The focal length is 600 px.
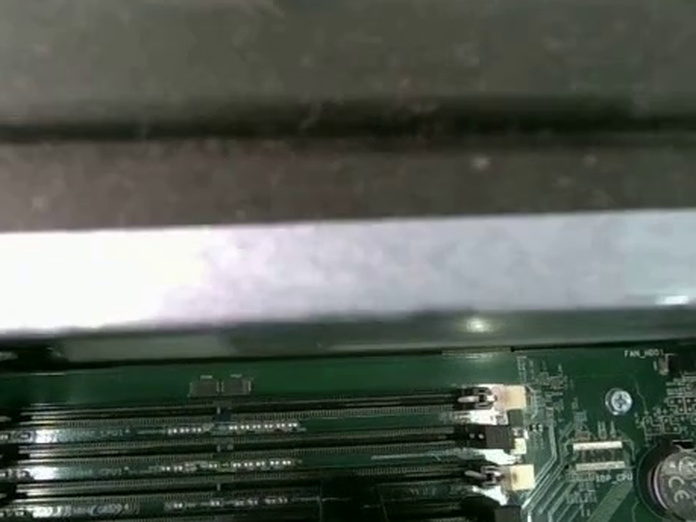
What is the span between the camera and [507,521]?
0.154 meters

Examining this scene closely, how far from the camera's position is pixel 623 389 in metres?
0.186

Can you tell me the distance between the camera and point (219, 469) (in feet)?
0.544

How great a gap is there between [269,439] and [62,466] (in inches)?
2.27

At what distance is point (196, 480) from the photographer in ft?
0.539

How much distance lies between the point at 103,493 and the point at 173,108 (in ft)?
0.524

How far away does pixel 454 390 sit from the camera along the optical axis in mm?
179

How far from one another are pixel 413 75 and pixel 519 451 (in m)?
0.159

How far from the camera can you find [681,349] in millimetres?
192

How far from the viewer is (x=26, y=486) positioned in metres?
0.156

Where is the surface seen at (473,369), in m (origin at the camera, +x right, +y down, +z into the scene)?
(0.037, 0.032, 0.182)

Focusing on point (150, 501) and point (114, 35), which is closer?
point (114, 35)

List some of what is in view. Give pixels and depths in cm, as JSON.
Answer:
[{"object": "green circuit board", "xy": [583, 415], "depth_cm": 18.3}, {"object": "round coin battery", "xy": [681, 480], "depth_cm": 17.6}]

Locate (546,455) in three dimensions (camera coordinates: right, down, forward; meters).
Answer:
(0.058, 0.057, 0.179)

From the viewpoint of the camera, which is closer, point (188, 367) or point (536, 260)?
point (536, 260)

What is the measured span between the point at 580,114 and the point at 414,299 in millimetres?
14

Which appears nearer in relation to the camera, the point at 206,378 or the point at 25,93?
the point at 25,93

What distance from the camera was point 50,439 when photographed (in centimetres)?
16.2
